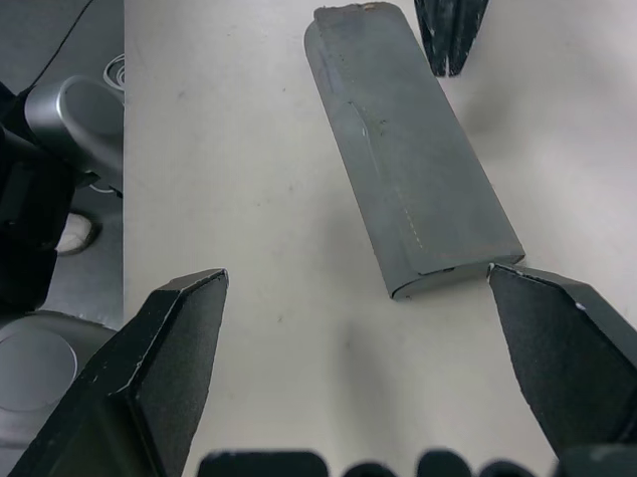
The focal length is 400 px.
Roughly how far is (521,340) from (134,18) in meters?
0.28

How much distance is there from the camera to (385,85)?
0.19 meters

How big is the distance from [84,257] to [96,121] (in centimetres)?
66.8

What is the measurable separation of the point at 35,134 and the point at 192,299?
337mm

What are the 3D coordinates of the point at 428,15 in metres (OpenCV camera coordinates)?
(0.046, -0.094, 0.164)

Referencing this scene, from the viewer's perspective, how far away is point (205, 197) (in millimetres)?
191

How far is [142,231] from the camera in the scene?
18.3 centimetres

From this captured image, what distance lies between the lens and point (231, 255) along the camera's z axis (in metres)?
0.18

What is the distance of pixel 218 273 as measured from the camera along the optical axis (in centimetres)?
9.9

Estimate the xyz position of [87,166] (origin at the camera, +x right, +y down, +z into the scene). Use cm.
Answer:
(-22.0, -6.9, 36.9)

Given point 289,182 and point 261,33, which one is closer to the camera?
point 289,182

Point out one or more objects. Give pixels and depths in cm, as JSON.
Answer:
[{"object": "closed grey case", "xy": [414, 158], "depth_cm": 17.2}, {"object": "table", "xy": [237, 199], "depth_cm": 19.0}]

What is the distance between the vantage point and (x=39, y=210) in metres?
0.31

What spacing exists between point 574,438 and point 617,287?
131 mm

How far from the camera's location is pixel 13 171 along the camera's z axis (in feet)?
0.97

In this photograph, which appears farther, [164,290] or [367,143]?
[367,143]

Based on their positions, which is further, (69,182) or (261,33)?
(69,182)

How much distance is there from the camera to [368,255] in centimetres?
17.6
